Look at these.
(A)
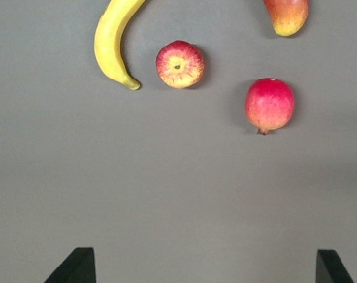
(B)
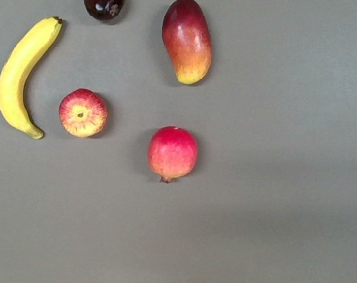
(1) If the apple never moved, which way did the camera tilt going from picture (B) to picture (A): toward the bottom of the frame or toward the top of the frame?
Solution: toward the bottom of the frame
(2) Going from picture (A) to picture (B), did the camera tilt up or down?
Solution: up
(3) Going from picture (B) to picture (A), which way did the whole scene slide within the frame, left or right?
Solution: right
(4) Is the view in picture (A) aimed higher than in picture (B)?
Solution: no
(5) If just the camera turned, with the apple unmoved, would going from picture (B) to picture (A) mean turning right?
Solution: no
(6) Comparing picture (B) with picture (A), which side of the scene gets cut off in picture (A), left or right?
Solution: right
